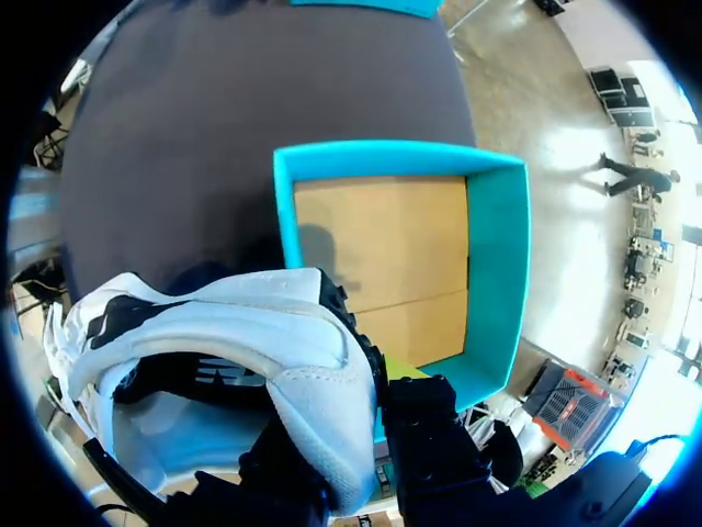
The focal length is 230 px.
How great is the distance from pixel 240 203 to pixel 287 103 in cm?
16.6

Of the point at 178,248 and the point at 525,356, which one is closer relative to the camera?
the point at 178,248

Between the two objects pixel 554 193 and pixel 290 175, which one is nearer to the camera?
pixel 290 175

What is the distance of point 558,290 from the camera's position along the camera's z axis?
1.82m

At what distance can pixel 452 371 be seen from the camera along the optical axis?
15.36 inches

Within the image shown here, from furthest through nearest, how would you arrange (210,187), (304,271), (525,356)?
(525,356), (210,187), (304,271)

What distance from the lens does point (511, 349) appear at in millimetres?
301

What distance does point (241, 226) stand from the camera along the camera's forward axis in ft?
0.95

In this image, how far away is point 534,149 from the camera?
1.35 metres

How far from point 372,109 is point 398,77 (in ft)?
0.30

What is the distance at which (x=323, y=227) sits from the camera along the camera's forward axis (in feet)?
1.04

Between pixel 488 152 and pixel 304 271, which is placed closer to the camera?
pixel 304 271

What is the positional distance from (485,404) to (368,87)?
98.17 inches

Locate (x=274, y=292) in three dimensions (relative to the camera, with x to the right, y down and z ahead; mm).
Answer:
(-47, 11, 111)

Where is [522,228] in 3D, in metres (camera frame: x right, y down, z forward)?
(0.212, -0.056, 0.259)

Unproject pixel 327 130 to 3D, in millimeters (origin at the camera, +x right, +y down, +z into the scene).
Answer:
(-57, -205, 291)

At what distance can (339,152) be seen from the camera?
0.18 m

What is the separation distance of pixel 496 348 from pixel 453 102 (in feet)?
1.48

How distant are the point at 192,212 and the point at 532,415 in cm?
320.5

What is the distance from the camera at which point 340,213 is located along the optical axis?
12.59 inches

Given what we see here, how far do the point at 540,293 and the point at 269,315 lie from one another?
2338 mm

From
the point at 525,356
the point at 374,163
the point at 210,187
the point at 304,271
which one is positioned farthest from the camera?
the point at 525,356

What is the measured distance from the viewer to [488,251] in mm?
338
